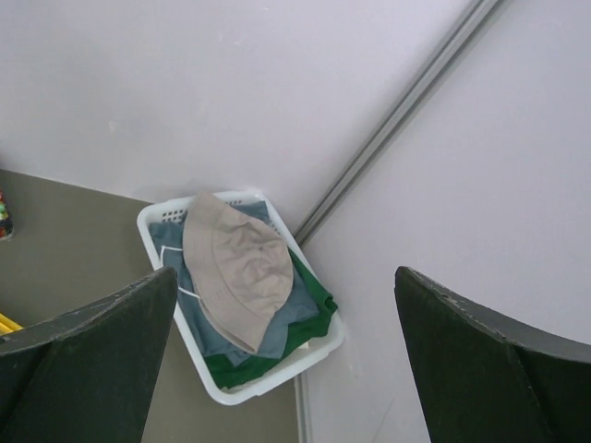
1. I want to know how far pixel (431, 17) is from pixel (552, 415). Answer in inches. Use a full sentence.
The direct distance between pixel (431, 17) and pixel (552, 415) works out to 22.4 in.
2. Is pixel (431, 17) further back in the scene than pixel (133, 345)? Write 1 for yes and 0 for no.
1
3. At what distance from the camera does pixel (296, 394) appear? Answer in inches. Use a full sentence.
The depth of pixel (296, 394) is 25.3 in.
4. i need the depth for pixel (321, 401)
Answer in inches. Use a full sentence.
From the viewpoint of this photo, pixel (321, 401) is 25.0 in away.
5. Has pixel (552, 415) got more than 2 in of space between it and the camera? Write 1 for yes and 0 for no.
1
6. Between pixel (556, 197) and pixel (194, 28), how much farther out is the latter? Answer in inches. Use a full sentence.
Relative to the camera, pixel (194, 28) is deeper than pixel (556, 197) by 4.9 in.
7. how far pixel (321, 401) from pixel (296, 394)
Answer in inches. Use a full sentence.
The estimated distance from pixel (296, 394) to pixel (321, 401) is 1.8 in.
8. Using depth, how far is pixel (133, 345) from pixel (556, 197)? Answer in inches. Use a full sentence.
Taking depth into account, pixel (133, 345) and pixel (556, 197) are 16.2 in apart.
